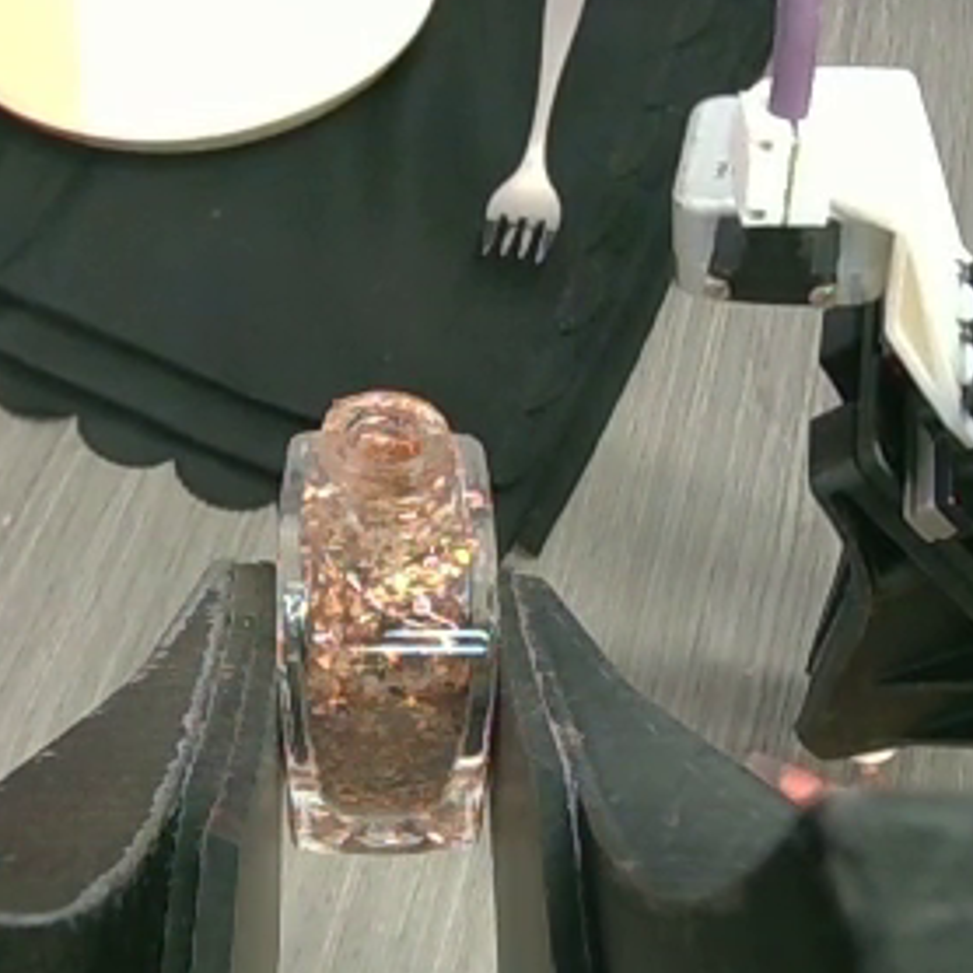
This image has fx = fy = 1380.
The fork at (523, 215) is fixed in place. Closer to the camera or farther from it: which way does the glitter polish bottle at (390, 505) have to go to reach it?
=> farther
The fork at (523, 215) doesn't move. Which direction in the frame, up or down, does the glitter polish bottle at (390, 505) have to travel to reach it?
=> up
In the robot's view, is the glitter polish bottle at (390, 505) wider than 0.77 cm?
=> yep
